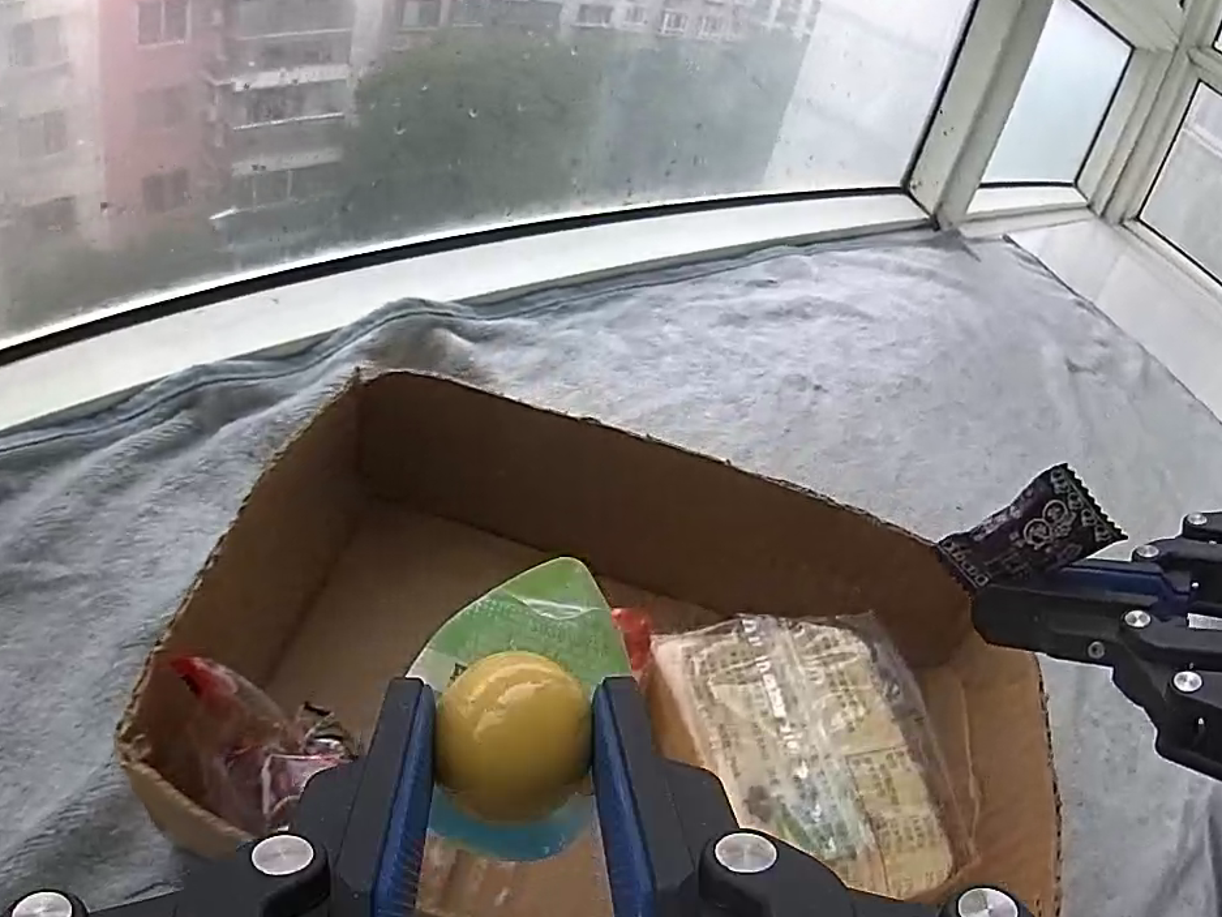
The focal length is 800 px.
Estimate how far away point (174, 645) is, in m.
0.189
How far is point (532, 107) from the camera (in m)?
0.399
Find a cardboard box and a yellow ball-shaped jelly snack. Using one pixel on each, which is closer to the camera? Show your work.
Cardboard box: at (415, 491), depth ~ 30.3 cm
Yellow ball-shaped jelly snack: at (517, 720), depth ~ 10.9 cm
Depths: 10.9 < 30.3
Answer: yellow ball-shaped jelly snack
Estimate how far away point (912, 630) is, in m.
0.282
